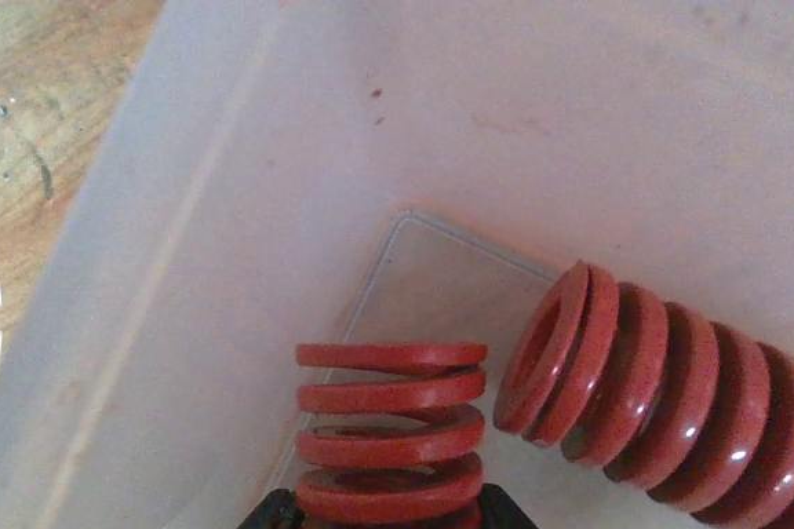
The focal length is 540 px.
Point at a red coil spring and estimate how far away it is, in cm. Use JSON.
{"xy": [694, 412], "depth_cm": 6.9}
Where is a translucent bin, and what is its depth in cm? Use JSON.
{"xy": [644, 138], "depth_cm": 10.2}
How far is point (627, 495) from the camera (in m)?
0.10
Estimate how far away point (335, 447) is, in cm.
7.8
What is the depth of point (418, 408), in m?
0.08
